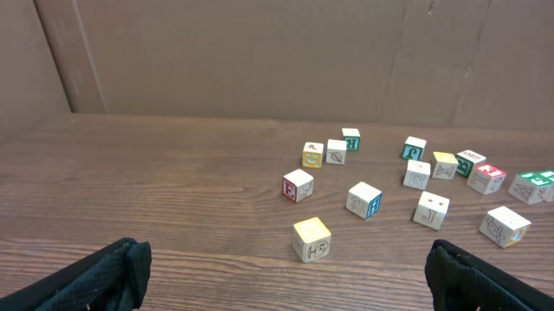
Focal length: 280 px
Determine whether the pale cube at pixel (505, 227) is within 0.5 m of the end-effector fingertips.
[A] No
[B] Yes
B
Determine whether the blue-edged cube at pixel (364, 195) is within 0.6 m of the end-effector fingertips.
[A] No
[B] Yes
B
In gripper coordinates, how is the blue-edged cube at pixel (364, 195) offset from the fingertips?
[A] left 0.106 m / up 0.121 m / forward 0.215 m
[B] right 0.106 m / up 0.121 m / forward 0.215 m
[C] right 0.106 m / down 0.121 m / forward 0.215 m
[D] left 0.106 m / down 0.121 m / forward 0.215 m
C
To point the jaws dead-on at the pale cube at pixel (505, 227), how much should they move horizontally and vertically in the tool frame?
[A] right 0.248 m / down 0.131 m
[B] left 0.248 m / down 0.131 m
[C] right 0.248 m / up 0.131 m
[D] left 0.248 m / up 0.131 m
A
